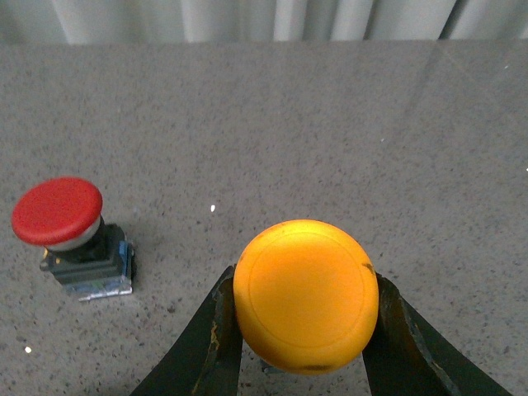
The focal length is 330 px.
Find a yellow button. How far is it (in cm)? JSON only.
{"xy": [305, 285], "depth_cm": 8.1}
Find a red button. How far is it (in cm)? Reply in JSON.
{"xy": [59, 208], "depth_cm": 14.6}
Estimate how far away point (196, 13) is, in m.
0.39
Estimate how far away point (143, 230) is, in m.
0.23
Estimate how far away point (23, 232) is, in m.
0.14
